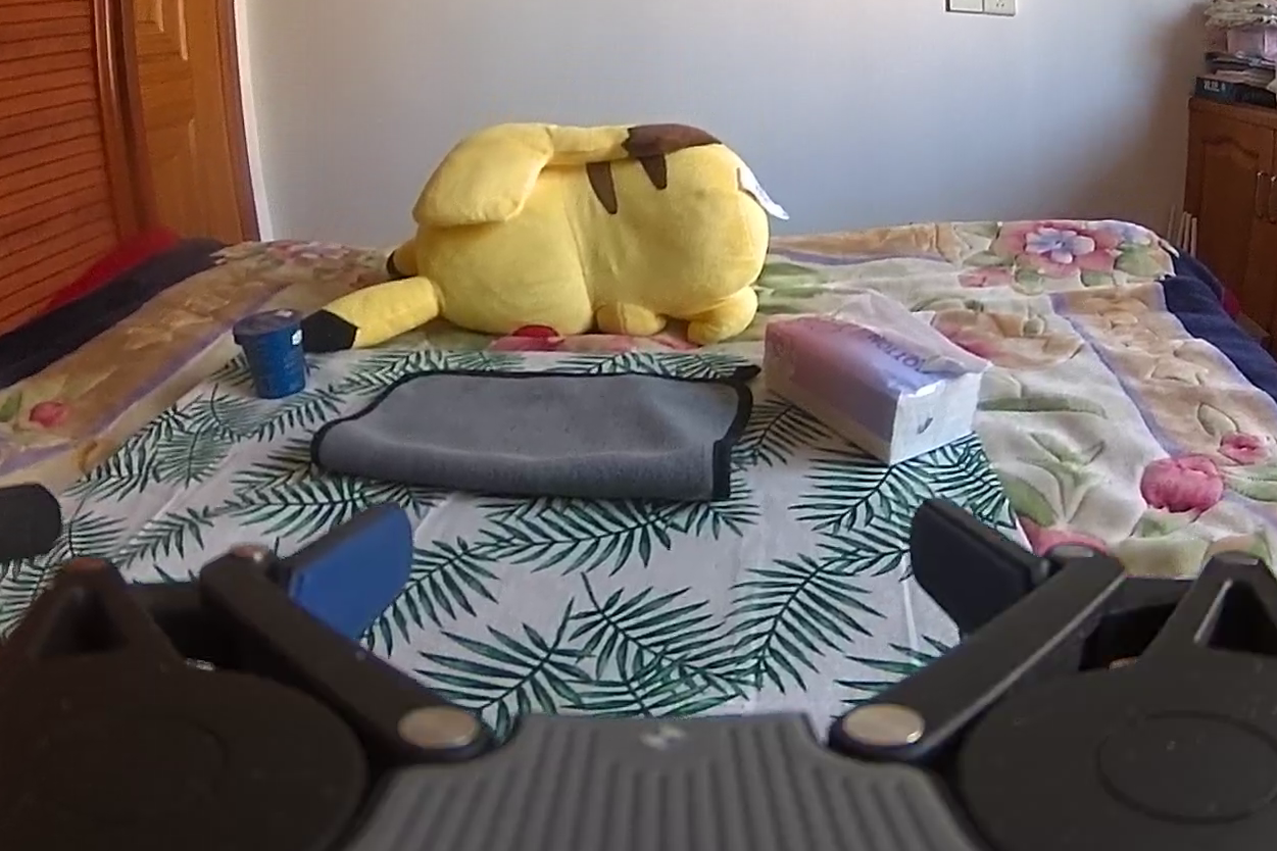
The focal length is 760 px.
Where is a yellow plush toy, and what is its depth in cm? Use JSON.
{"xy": [612, 228], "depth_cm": 77.1}
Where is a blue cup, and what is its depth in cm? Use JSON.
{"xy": [273, 338], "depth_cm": 59.8}
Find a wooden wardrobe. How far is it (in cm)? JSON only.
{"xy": [40, 200], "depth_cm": 73.2}
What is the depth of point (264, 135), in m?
1.887
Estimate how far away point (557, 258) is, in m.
0.768
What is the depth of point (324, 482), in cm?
47.5
